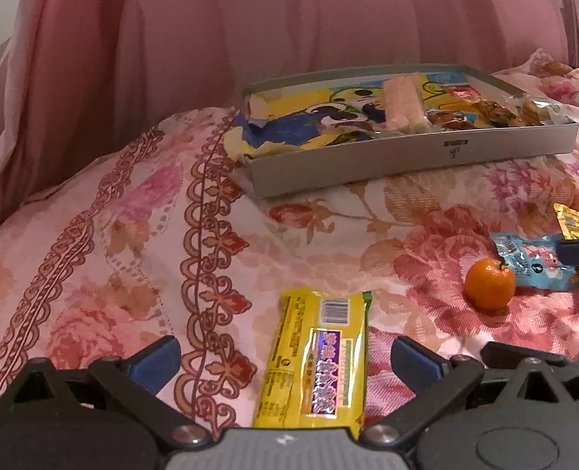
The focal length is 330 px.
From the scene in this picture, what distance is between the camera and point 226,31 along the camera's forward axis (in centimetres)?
53.0

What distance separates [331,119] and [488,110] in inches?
7.38

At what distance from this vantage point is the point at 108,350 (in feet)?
0.602

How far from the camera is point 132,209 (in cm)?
27.5

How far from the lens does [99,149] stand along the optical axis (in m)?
0.545

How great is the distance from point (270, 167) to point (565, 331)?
24.6cm

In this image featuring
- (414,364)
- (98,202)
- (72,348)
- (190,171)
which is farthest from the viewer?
(98,202)

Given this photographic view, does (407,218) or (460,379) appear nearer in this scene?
(460,379)

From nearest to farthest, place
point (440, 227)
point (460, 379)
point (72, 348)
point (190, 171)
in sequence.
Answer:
1. point (460, 379)
2. point (72, 348)
3. point (440, 227)
4. point (190, 171)

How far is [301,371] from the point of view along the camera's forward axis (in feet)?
0.511

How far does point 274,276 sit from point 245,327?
4.5cm

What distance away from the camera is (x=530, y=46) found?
1.332ft

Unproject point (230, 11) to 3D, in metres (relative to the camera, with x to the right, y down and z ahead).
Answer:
(-0.107, -0.422, 0.508)

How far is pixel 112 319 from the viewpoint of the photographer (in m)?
0.207

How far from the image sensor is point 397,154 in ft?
0.803

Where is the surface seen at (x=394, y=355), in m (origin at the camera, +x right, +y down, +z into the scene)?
(0.045, 0.051, 0.128)

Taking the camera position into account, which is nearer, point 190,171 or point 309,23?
point 190,171

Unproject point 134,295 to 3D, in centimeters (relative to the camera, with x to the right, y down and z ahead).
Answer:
(-11.8, 4.5, 22.8)

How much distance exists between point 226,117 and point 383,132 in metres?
0.226

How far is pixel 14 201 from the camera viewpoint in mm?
395

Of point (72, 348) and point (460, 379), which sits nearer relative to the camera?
point (460, 379)

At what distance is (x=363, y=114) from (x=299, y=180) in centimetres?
16.8

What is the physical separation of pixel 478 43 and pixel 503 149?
465 millimetres
